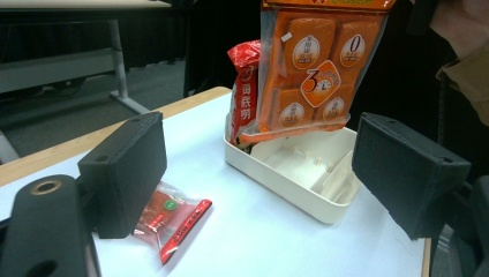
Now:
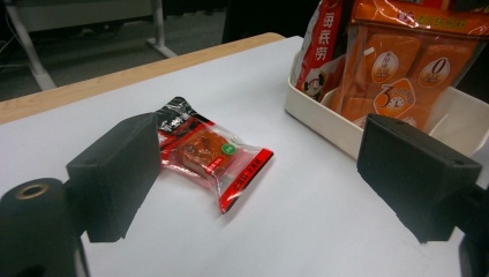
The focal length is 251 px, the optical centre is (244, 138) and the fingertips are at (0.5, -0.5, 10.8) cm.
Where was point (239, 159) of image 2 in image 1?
[181, 212]
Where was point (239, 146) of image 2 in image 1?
[181, 200]
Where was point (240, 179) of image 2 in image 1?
[180, 231]
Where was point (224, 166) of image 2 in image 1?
[165, 221]
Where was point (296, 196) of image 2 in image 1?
[232, 239]
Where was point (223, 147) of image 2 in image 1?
[165, 203]
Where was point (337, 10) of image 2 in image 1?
[252, 81]
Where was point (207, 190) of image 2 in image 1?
[151, 244]
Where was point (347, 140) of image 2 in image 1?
[279, 184]
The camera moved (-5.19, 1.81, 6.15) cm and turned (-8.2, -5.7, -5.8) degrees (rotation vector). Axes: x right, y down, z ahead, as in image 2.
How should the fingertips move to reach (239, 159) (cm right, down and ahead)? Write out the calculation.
In image 1: (181, 212)
Lens distortion: small
Without the rotation = (181, 212) rotated by (8.2, 5.7, 5.8) degrees = (203, 168)
Shift in x = 203 - 239 = -36 px
Pixels from centre = 203 - 244 = -41 px
Depth = (focal length * move right - pixels from centre * move ahead) / shift = (251 * (-5.19) - (-41) * 6.15) / (-36) = (-1302.69 - (-252.15)) / (-36) = -1050.54 / (-36) = 29.2 cm
Right of the camera = (x - centre x) * depth / focal length = (239 - 244) * 29.2 / 251 = -0.6 cm
Down from the camera = (y - centre y) * depth / focal length = (159 - 138) * 29.2 / 251 = 2.4 cm
Offset = (right, down, depth) - fingertips = (-0.6, 2.4, 29.2) - (0.5, -0.5, 10.8) = (-1.1, 2.9, 18.4) cm
Between the fingers? no
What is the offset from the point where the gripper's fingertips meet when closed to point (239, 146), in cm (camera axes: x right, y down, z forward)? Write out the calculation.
In image 1: (181, 200)
Lens distortion: small
Without the rotation = (181, 200) rotated by (8.2, 5.7, 5.8) degrees = (204, 157)
Shift in x = 204 - 239 = -35 px
Pixels from centre = 204 - 244 = -40 px
Depth = (focal length * move right - pixels from centre * move ahead) / shift = (251 * (-5.19) - (-40) * 6.15) / (-35) = (-1302.69 - (-246)) / (-35) = -1056.69 / (-35) = 30.2 cm
Right of the camera = (x - centre x) * depth / focal length = (239 - 244) * 30.2 / 251 = -0.6 cm
Down from the camera = (y - centre y) * depth / focal length = (146 - 138) * 30.2 / 251 = 1.0 cm
Offset = (right, down, depth) - fingertips = (-0.6, 1.0, 30.2) - (0.5, -0.5, 10.8) = (-1.1, 1.5, 19.4) cm
Between the fingers? no
